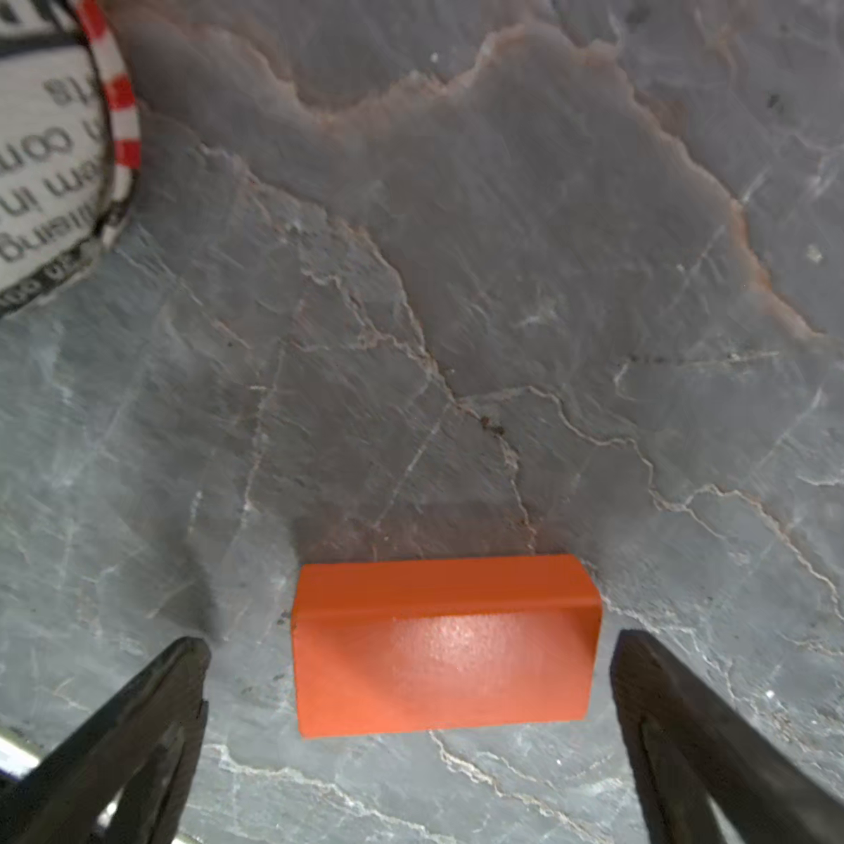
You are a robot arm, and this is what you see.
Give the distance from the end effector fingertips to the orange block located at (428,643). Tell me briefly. Straight-line range from the fingertips to the orange block located at (428,643): 0.3in.
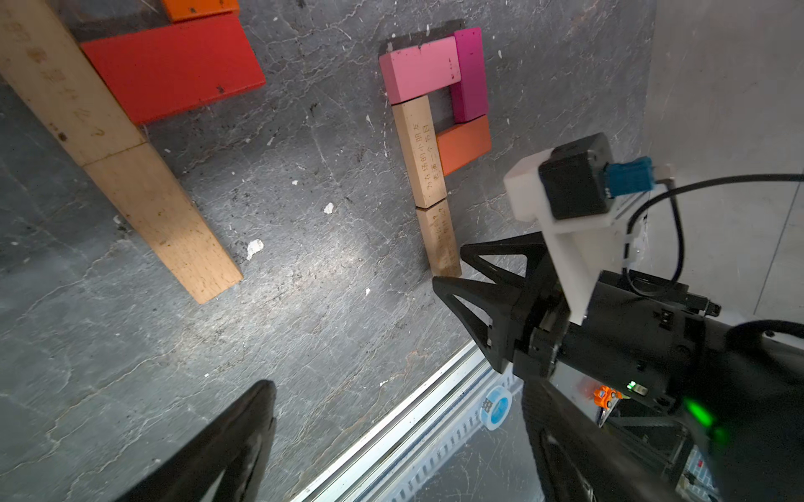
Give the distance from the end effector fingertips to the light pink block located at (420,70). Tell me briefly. Straight-line range from the fingertips to the light pink block located at (420,70): 7.5in.
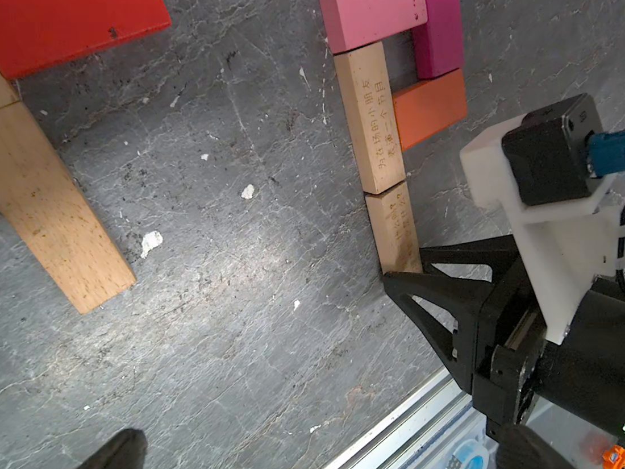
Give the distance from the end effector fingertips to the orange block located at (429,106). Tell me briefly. Straight-line range from the fingertips to the orange block located at (429,106): 7.8in.
